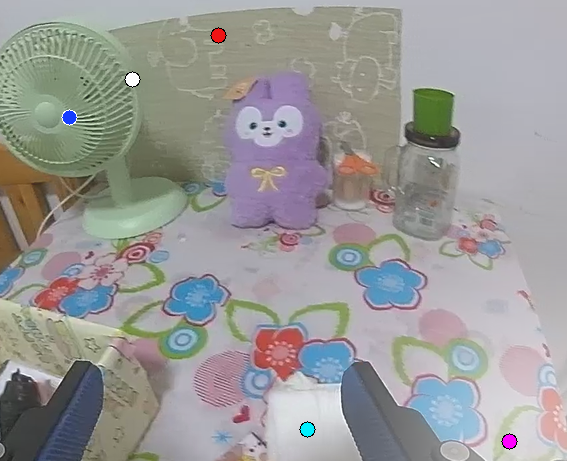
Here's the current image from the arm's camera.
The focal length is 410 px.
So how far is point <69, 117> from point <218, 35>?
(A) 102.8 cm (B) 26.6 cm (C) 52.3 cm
B
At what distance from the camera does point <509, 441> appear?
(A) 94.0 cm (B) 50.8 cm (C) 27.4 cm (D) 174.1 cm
C
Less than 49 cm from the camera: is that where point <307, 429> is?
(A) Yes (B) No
A
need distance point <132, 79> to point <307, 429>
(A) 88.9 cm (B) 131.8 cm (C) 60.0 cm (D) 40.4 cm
D
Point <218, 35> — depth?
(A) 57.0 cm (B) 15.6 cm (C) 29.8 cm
A
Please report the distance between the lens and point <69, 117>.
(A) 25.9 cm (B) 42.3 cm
B
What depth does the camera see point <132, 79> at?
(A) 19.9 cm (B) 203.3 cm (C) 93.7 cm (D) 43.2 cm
D
